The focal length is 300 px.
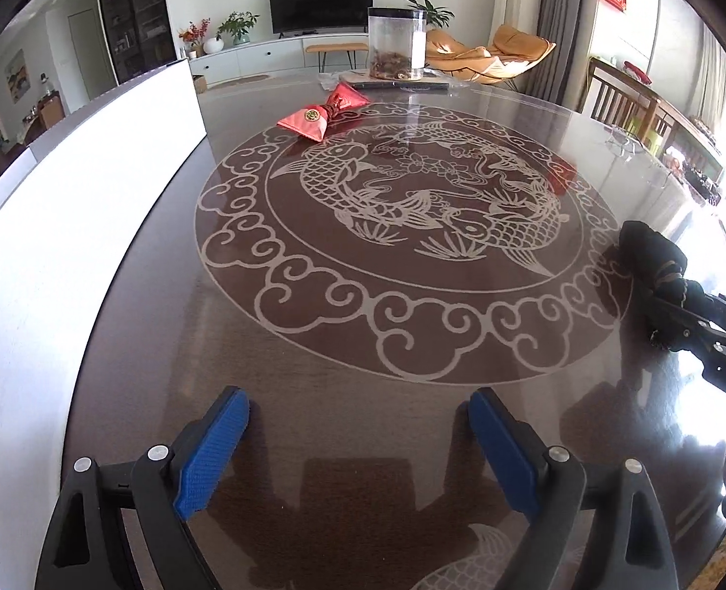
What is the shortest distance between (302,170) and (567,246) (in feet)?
0.660

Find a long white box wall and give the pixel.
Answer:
(70,214)

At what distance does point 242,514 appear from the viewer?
86 millimetres

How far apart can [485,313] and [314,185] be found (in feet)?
0.460

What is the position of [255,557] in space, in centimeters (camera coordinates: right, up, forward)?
(-4.0, -9.9, 7.6)

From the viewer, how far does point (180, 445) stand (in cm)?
6.8

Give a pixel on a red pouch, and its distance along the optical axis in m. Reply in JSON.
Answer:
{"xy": [324, 114], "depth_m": 0.241}

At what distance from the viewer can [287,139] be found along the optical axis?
0.809 feet

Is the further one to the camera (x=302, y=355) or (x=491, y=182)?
(x=491, y=182)

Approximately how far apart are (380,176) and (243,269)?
118mm

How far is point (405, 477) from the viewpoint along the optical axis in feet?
0.324

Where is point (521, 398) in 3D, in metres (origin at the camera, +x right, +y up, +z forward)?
(0.071, -0.045, 0.116)

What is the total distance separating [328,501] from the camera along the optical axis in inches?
3.64

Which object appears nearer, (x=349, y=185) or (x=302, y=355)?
(x=302, y=355)

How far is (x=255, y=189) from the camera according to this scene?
199 mm

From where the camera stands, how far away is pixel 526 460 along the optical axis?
0.064 m

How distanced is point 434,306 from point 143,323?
0.156 meters

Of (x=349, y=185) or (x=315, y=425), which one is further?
(x=349, y=185)

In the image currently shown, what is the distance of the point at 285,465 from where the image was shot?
10.0 cm

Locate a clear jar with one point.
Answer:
(395, 43)
